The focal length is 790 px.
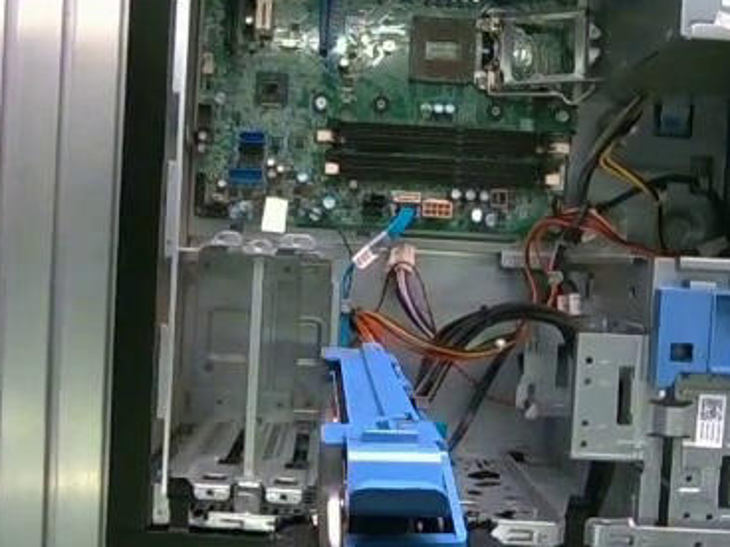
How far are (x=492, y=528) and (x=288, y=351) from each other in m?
0.20

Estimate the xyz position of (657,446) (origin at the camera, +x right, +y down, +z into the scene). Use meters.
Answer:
(0.138, 0.082, 0.376)

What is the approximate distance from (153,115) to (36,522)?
12.81 inches

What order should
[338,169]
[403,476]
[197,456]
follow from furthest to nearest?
[338,169], [197,456], [403,476]

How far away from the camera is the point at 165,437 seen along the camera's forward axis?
1.185 feet

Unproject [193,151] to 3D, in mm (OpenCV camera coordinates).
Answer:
(-111, -79, 503)

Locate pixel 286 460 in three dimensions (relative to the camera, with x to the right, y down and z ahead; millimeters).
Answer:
(-43, 102, 424)

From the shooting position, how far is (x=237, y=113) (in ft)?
1.66

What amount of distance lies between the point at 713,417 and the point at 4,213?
0.45m

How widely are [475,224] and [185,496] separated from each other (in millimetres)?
255

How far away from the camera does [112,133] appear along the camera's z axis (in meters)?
0.52

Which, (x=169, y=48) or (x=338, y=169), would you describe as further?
(x=338, y=169)

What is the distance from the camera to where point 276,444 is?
45.4 centimetres

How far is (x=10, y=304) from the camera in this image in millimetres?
523

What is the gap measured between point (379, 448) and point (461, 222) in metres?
0.38

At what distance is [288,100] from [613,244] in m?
0.22

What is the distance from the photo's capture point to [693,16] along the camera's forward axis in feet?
1.23

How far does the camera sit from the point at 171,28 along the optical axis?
1.156 ft

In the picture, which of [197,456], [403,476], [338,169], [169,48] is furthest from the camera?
[338,169]

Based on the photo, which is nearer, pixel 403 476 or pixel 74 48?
pixel 403 476

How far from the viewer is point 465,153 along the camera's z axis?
509mm

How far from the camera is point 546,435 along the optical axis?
0.53 m

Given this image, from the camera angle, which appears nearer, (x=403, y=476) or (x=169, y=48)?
(x=403, y=476)
